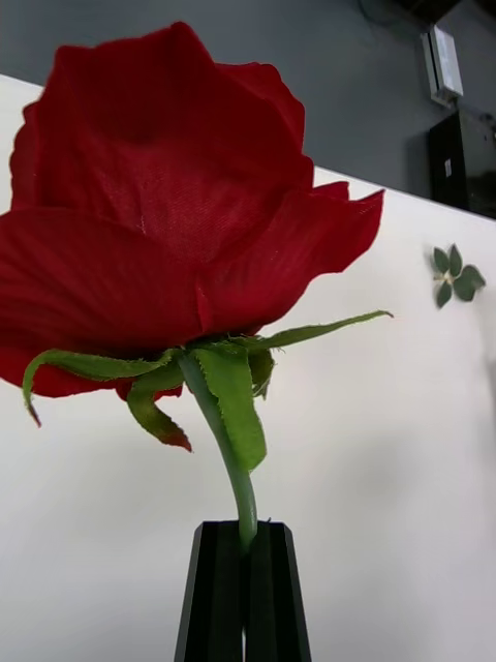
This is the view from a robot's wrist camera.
Which of these is closer to the viewer: the spot at x=405, y=382 or the spot at x=274, y=516? Return JSON.
=> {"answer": "spot at x=274, y=516"}
Which of these is closer to the viewer: the spot at x=407, y=80 or the spot at x=17, y=96? Return JSON.
=> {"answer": "spot at x=17, y=96"}
Which of these is closer to the viewer: the spot at x=459, y=273 or the spot at x=20, y=554? Return JSON.
=> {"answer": "spot at x=20, y=554"}
Estimate the camera's range to the spot at x=391, y=171. Measure in millimeters. Return JSON.
=> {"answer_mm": 1894}
